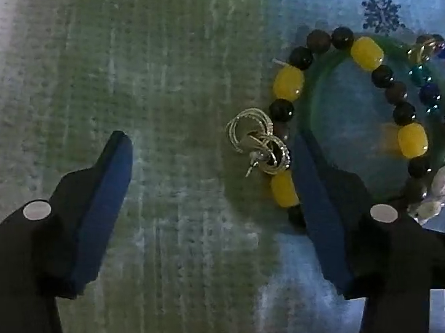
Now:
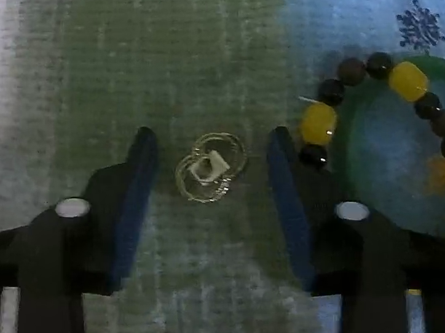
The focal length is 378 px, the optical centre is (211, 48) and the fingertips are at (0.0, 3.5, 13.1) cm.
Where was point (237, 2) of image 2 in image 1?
out of view
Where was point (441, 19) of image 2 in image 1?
[401, 9]
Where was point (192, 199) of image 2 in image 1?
[174, 137]
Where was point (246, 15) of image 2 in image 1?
out of view
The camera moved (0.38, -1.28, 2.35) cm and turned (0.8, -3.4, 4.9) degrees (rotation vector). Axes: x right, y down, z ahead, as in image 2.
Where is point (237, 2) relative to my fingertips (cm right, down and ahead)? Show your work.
In image 1: out of view, so can't triangulate
Depth by eye ≈ 14.0 cm
Right of the camera = (x − centre x) × depth ÷ focal length = (237 − 211) × 14.0 ÷ 378 = 1.0 cm
Down from the camera = (y − centre y) × depth ÷ focal length = (2 − 48) × 14.0 ÷ 378 = -1.7 cm
Offset = (right, down, depth) − fingertips = (1.0, -1.7, 14.0) − (0.0, 3.5, 13.1) = (1.0, -5.2, 0.9) cm
Between the fingers? no
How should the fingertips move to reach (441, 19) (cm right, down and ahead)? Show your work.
In image 1: (401, 9)
Lens distortion: too large to triangulate
Depth by eye ≈ 13.8 cm
Right of the camera ≈ 9.6 cm
Down from the camera ≈ -1.2 cm
Offset = (right, down, depth) − fingertips = (9.6, -1.2, 13.8) − (0.0, 3.5, 13.1) = (9.6, -4.7, 0.7) cm
Between the fingers? no
